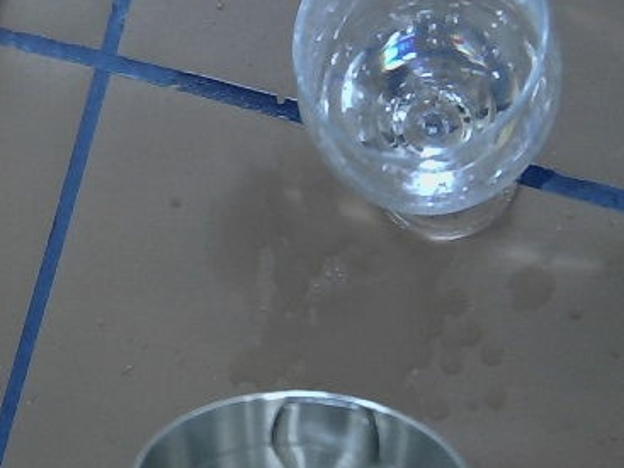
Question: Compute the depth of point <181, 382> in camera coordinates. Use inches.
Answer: 16.4 in.

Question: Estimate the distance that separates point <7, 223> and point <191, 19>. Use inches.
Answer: 6.1 in.

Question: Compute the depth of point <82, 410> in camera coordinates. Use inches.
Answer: 16.8 in.

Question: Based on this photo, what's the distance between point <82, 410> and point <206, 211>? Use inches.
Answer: 5.2 in.

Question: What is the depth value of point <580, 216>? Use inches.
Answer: 15.2 in.

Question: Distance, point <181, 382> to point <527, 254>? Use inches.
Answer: 7.4 in.

